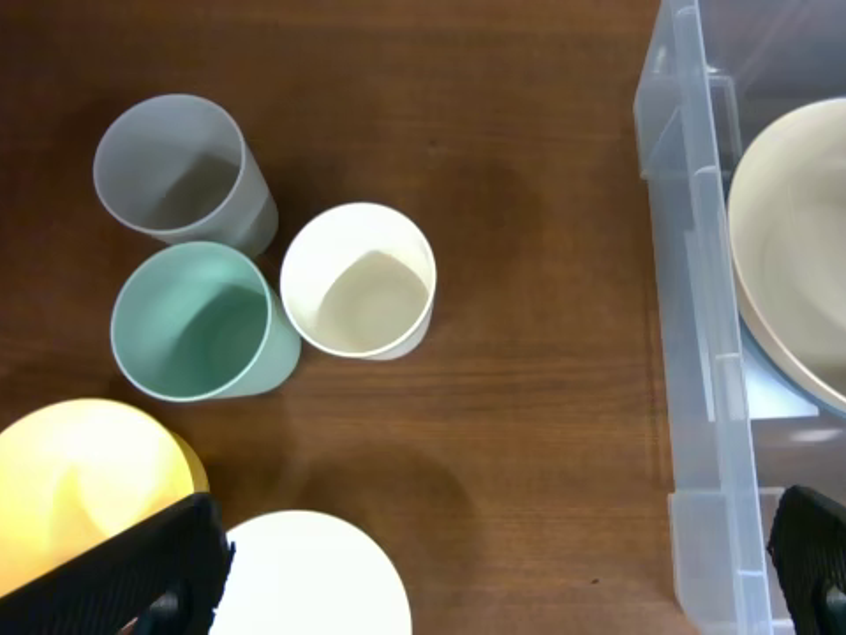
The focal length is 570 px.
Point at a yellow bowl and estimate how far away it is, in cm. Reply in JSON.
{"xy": [87, 466], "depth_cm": 32.9}
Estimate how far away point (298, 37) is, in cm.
40.6
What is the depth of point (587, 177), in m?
0.390
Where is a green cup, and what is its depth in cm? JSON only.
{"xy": [205, 336], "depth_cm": 34.0}
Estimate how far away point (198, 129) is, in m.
0.317
